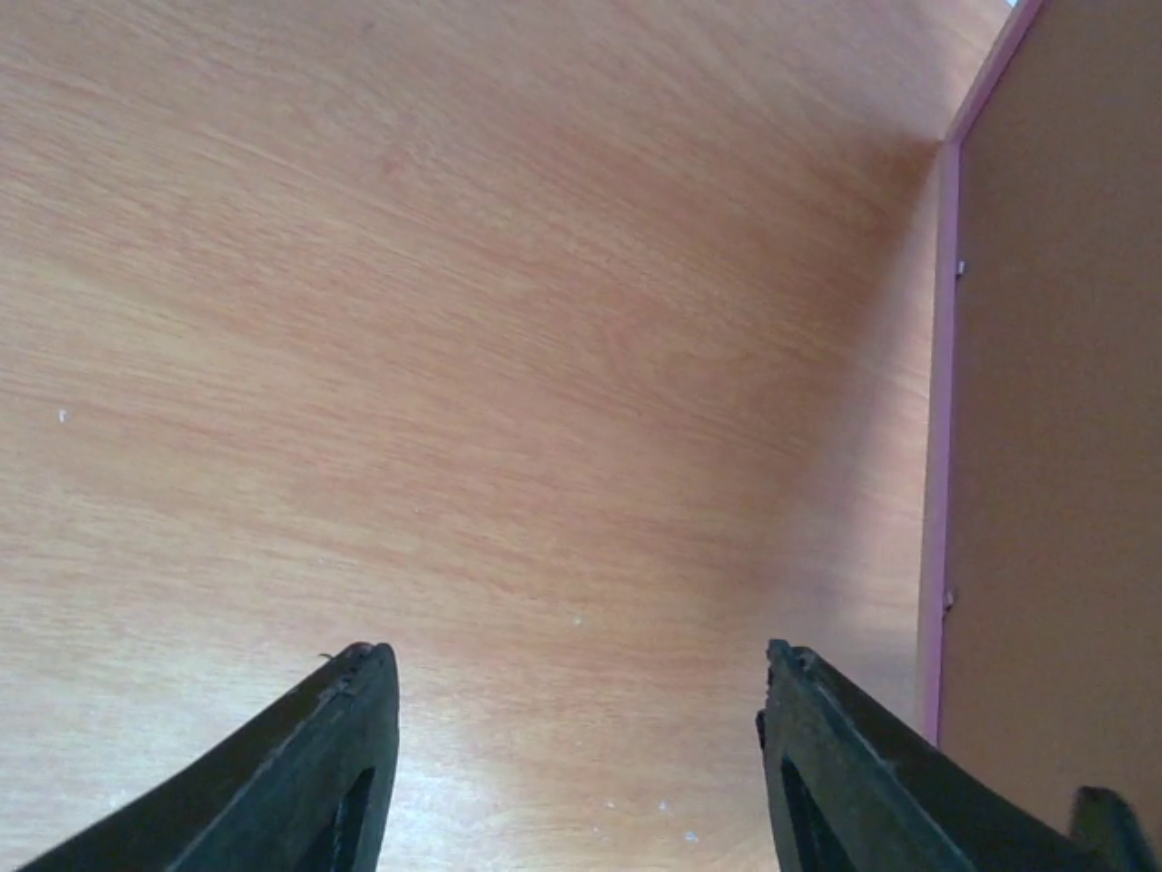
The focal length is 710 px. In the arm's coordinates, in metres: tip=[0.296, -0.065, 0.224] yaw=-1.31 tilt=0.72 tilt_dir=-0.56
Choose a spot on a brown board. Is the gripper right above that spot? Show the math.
Brown board: at (1092, 609)
Where the gripper would land: (286, 520)
Error right in the image ≈ 0.224 m
Error up in the image ≈ -0.022 m
Image right, in the arm's axes = (cos(yaw), sin(yaw)) = (cos(-1.31), sin(-1.31)) = (0.258, -0.966)
Image up, in the arm's axes = (-sin(yaw), cos(yaw)) = (0.966, 0.258)
Move = error right * image right + error up * image up = 0.224 * (0.258, -0.966) + (-0.022) * (0.966, 0.258) = (0.037, -0.222) m
New position = tip + move = (0.296, -0.065) + (0.037, -0.222) = (0.333, -0.287) m
Distance to move = sqrt(0.037^2 + (-0.222)^2) = 0.225 m
Lined up (within 0.02 m)? 0.225 >= 0.02, so no
